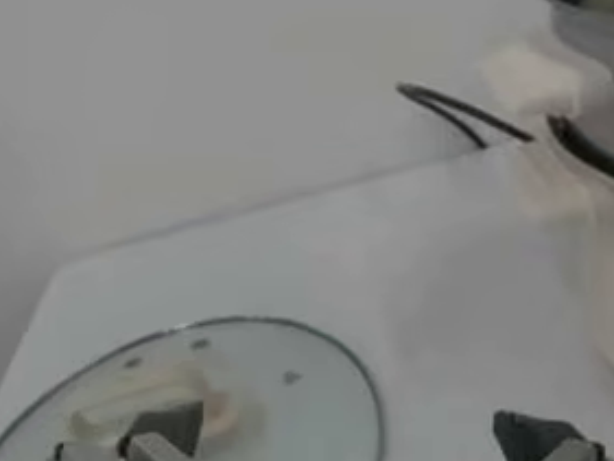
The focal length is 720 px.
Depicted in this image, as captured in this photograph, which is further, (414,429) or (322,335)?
(322,335)

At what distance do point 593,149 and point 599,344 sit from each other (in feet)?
0.43

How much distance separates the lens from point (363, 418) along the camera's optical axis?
17.04 inches

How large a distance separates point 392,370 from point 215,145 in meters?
0.33

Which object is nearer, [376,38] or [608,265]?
[608,265]

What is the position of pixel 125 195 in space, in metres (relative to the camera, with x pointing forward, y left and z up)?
(0.726, 0.182, 0.035)

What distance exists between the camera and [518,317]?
0.49 m

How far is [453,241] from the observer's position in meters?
0.59

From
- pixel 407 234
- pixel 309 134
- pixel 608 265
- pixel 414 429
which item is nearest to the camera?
pixel 608 265

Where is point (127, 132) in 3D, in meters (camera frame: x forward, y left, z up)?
(0.695, 0.172, 0.094)

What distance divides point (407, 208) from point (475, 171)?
80 millimetres

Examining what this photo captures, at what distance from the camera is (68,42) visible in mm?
651

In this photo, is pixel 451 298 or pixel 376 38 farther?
pixel 376 38

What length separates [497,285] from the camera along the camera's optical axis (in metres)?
0.53

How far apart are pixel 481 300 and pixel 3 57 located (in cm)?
47.2

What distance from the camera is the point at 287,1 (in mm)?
643

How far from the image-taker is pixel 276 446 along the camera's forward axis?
430 mm

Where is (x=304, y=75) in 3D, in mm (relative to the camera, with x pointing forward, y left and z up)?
(678, 2, 145)

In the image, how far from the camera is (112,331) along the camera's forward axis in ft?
1.98

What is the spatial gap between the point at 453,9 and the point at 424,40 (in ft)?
0.12

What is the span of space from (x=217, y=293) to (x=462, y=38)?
12.74 inches

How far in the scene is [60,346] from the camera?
603 millimetres

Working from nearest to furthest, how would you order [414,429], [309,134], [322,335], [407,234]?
[414,429] → [322,335] → [407,234] → [309,134]
